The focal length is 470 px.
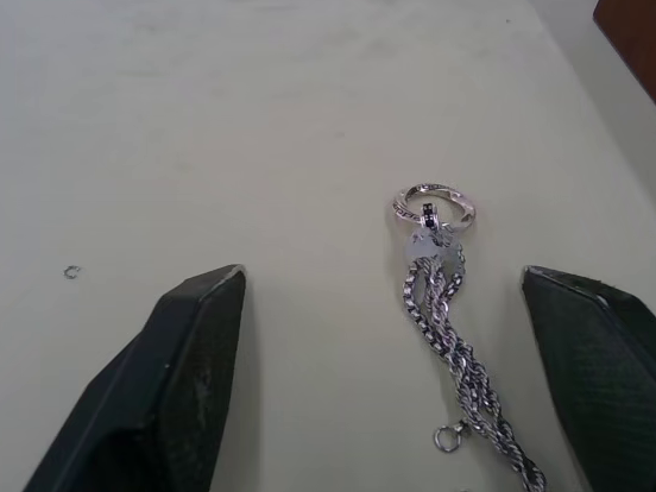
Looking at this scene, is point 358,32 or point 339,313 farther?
point 358,32

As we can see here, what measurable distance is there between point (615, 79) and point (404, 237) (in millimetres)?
108

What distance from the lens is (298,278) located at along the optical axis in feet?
0.364

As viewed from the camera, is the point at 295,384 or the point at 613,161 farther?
the point at 613,161

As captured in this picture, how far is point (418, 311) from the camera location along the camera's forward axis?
0.103 meters

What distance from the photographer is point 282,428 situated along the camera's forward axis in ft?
0.297

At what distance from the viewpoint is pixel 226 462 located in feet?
0.282

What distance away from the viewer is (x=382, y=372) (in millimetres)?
97

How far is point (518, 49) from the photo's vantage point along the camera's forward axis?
0.174 m

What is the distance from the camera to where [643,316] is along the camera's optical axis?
6.9 cm

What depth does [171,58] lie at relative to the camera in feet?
0.575

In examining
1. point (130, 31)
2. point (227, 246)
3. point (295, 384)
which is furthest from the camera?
point (130, 31)

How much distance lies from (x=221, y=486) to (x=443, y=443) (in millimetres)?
41

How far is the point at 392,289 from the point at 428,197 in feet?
0.100

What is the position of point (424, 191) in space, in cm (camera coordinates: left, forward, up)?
(-2.6, 12.5, 1.5)

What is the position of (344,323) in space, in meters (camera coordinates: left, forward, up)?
(-0.004, 0.104, -0.017)

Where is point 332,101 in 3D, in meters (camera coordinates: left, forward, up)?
(-0.001, 0.155, 0.048)

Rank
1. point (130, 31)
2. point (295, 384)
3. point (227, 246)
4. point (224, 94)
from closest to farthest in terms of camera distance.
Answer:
point (295, 384), point (227, 246), point (224, 94), point (130, 31)

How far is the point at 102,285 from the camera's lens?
110 mm

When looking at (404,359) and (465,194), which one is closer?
(404,359)

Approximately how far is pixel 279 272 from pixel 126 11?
159 mm

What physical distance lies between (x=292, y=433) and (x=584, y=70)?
158 millimetres

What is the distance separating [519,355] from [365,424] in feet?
0.118
